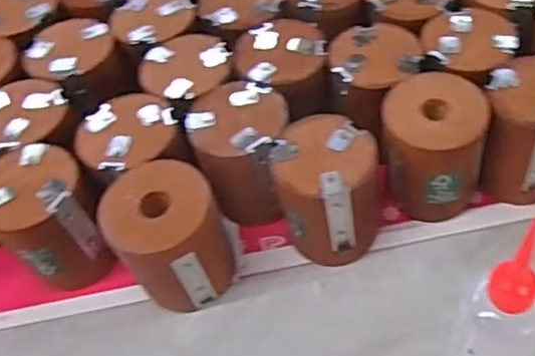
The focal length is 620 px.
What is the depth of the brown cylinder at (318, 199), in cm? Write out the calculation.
Edges: (325, 113), (325, 266)
Physical size ≈ 12.2 cm
Size in pixels = 266 − 113 = 153 px
Depth = focal length × physical size / size in pixels = 620 × 12.2 / 153 = 49.4 cm
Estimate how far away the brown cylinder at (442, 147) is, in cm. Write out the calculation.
Edges: (435, 72), (435, 222)
Physical size ≈ 12.3 cm
Size in pixels = 222 − 72 = 150 px
Depth = focal length × physical size / size in pixels = 620 × 12.3 / 150 = 50.8 cm
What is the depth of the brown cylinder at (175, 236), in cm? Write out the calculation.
Edges: (132, 168), (209, 304)
Physical size ≈ 12.2 cm
Size in pixels = √((209 − 132)² + (304 − 168)²) = 156 px
Depth = focal length × physical size / size in pixels = 620 × 12.2 / 156 = 48.5 cm
